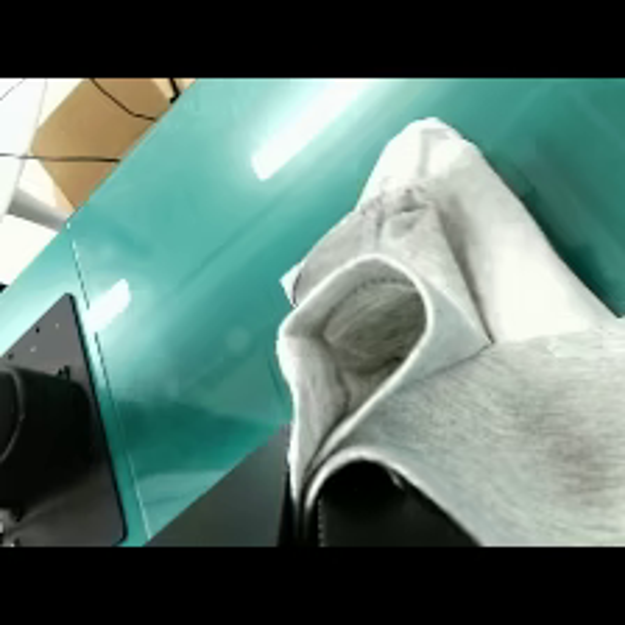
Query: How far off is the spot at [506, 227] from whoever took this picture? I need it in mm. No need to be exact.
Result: around 361 millimetres
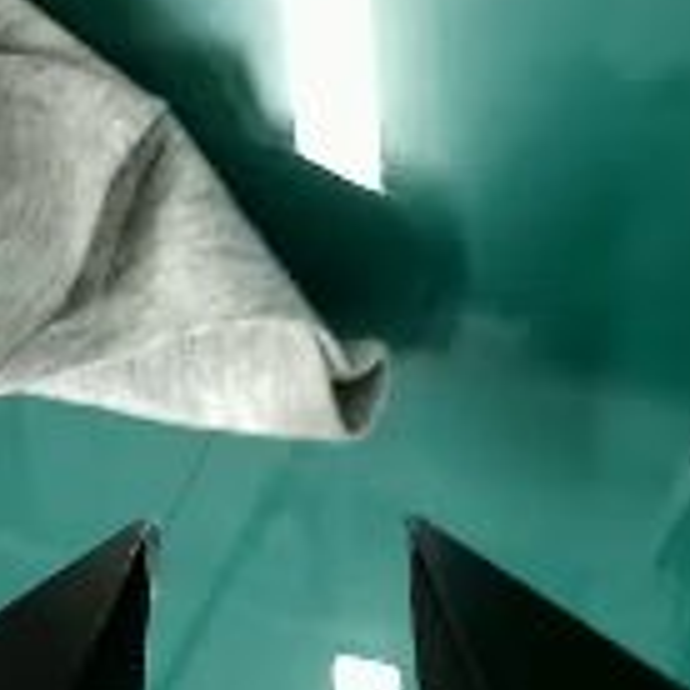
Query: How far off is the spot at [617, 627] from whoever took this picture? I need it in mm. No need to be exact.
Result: around 201 millimetres
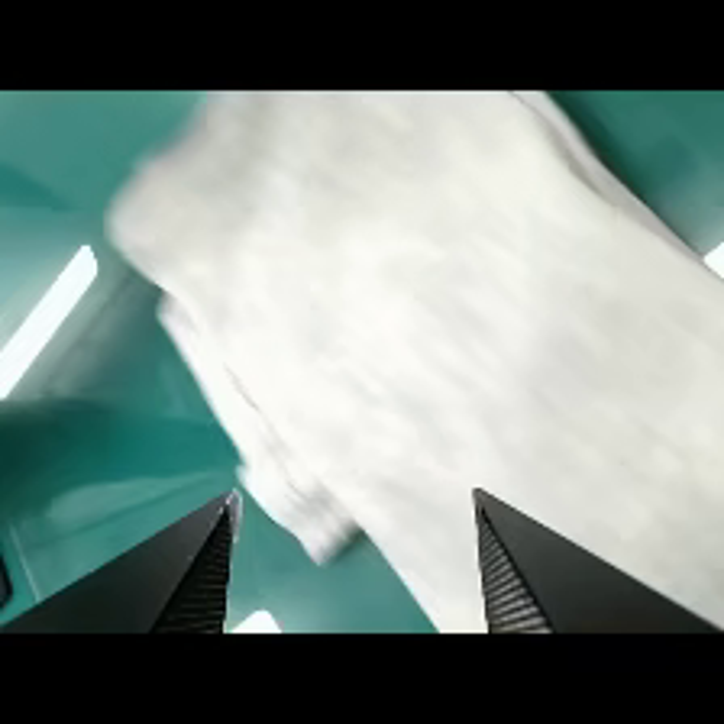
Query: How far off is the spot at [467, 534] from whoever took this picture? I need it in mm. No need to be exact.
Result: around 271 millimetres
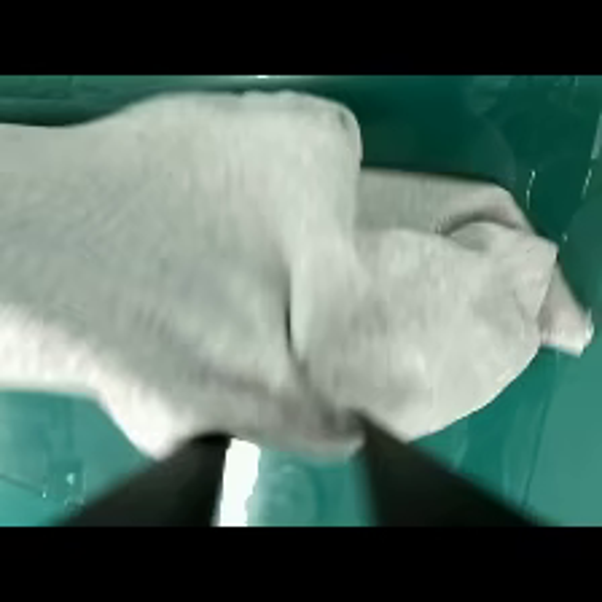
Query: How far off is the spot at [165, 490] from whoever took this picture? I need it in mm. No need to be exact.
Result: around 119 millimetres
